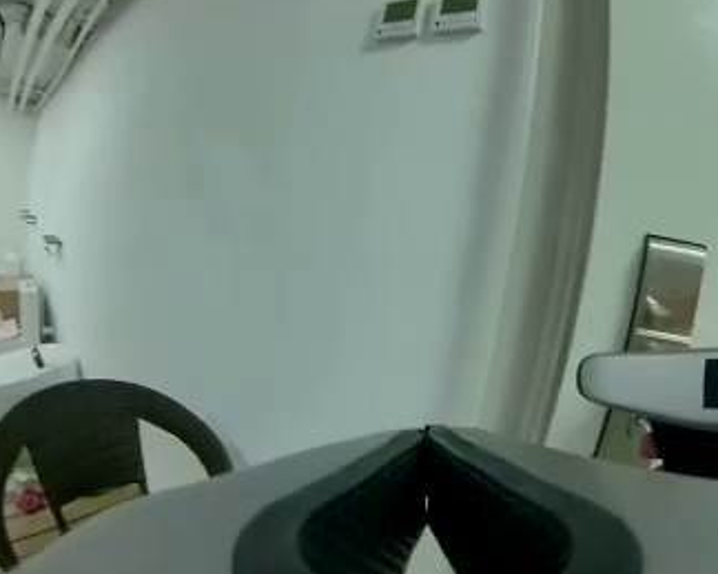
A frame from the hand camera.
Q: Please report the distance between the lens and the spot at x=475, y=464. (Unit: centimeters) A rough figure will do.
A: approximately 8 centimeters
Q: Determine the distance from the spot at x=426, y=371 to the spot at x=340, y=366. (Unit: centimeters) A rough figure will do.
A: approximately 17 centimeters
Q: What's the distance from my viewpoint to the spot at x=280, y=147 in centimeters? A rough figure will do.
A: approximately 65 centimeters
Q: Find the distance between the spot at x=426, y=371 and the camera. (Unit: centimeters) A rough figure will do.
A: approximately 49 centimeters
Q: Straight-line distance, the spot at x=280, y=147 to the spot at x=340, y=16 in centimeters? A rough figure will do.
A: approximately 30 centimeters
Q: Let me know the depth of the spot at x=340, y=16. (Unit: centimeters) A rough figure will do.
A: approximately 56 centimeters
